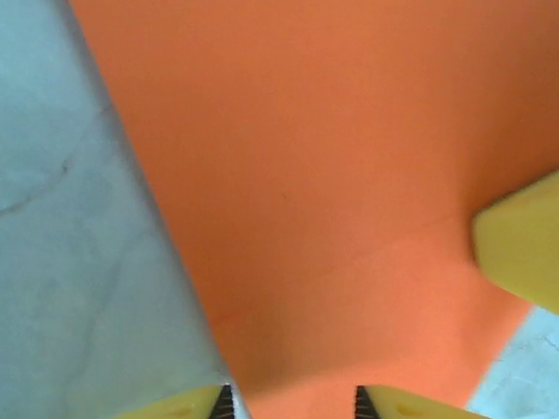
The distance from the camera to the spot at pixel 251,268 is 3.9 in.
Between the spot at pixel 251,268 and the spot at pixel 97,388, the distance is 1.5 in.
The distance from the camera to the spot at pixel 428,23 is 3.8 in.
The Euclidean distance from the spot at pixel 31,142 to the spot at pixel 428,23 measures 3.1 in.
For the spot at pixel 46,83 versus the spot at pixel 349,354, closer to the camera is the spot at pixel 46,83.
